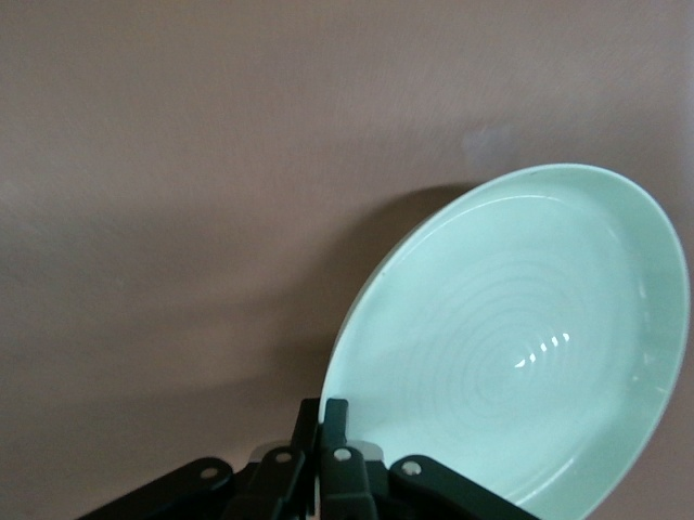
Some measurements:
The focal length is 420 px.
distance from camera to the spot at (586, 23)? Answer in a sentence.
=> The z-distance from the camera to the spot at (586, 23) is 17.5 cm.
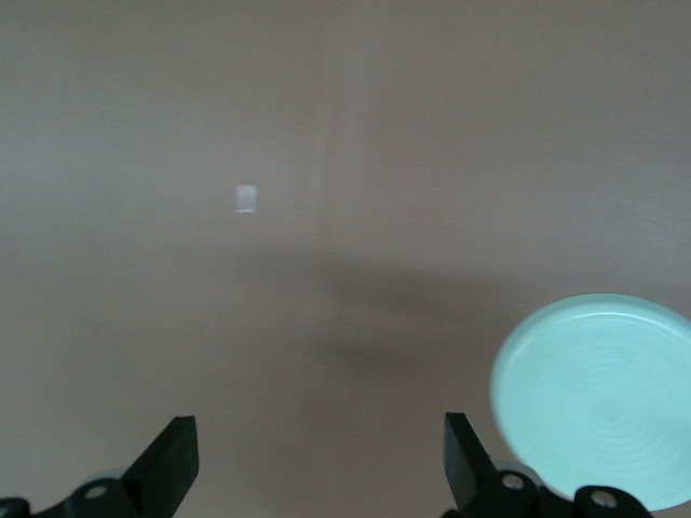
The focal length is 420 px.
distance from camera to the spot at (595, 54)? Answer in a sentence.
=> The z-distance from the camera to the spot at (595, 54) is 33.7 cm.
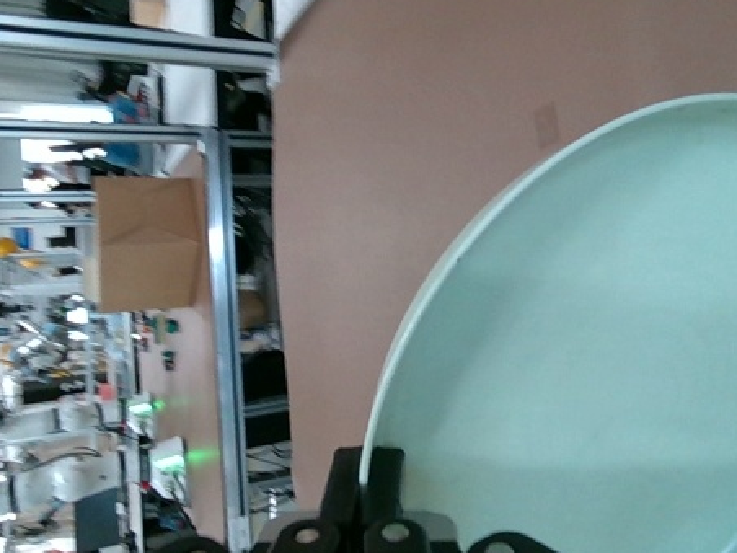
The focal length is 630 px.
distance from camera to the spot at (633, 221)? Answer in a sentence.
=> The z-distance from the camera to the spot at (633, 221) is 15.0 cm.
